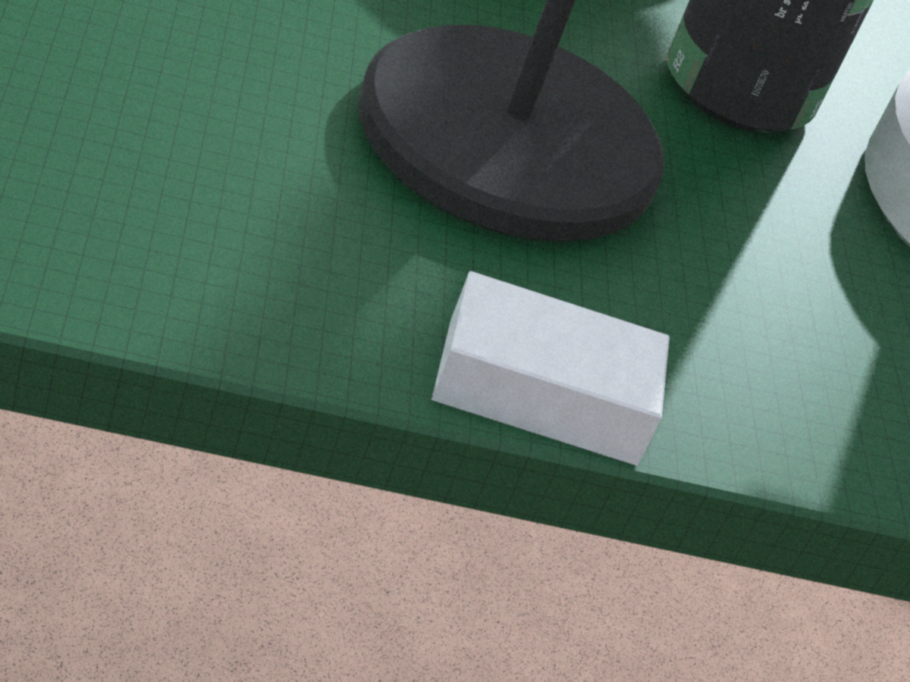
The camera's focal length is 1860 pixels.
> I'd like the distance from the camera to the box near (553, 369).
I'd say 535 mm.
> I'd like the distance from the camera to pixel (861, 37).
I'd say 783 mm.
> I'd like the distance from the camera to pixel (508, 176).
I'd say 613 mm.
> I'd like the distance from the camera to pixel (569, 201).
I'd say 612 mm.
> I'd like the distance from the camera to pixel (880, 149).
I'd say 689 mm.
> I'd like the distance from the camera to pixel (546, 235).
I'd say 610 mm.
